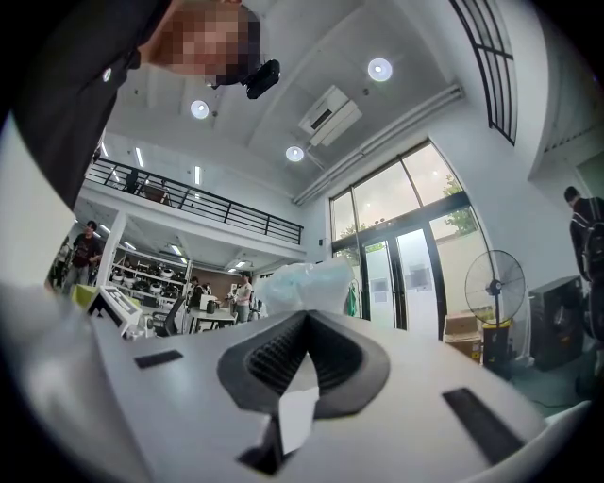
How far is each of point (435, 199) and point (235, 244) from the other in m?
4.935

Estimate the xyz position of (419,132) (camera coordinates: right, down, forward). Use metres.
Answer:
(2.812, -2.687, 2.497)

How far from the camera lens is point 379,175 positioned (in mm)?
3693

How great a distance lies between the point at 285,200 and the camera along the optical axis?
5.667 meters

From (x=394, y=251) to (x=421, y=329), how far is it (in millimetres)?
1704

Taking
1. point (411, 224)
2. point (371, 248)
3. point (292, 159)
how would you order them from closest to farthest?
point (411, 224)
point (371, 248)
point (292, 159)

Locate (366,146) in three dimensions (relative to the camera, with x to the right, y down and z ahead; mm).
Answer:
(1666, -2608, 3413)

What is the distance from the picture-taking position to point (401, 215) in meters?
2.888

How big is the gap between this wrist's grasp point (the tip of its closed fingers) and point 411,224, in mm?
3445

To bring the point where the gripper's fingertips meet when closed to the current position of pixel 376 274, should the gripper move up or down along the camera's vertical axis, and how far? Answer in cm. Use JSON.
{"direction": "down", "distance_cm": 75.6}

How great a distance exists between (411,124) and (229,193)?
570.8 cm

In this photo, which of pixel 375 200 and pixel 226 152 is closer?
pixel 375 200

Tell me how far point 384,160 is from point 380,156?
0.210 m

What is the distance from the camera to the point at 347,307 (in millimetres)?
2895

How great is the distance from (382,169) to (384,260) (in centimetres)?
263.4

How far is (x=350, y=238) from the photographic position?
3.965m

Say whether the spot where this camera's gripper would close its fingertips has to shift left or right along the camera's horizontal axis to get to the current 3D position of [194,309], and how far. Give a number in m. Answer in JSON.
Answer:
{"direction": "left", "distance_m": 1.890}

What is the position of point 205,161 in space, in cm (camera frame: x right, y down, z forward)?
(-338.9, -260.0, 381.1)

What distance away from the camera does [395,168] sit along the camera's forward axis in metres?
3.289

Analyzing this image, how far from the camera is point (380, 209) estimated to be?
135.16 inches

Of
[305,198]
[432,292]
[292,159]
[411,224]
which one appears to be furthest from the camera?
[305,198]

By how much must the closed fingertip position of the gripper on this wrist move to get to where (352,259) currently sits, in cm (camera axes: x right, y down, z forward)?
(123.7, 49.4, 363.7)

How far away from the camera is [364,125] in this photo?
11.273ft

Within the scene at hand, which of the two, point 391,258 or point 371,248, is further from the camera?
point 371,248

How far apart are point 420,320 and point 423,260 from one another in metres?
1.154

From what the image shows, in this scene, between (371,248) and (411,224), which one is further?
(371,248)

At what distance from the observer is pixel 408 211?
2809 mm
